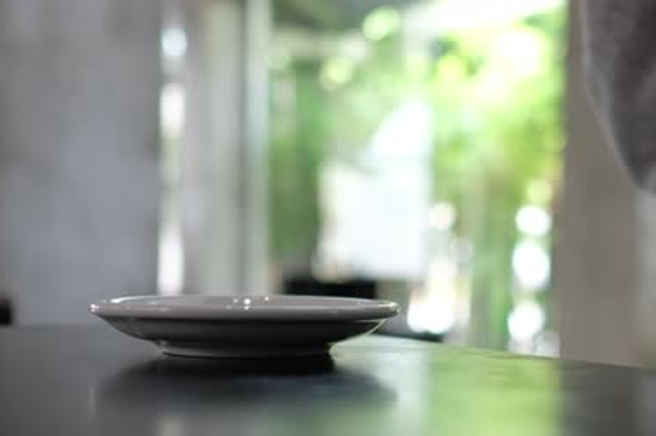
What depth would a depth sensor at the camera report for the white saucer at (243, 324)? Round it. About 69 cm.
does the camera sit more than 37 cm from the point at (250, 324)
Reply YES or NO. YES.
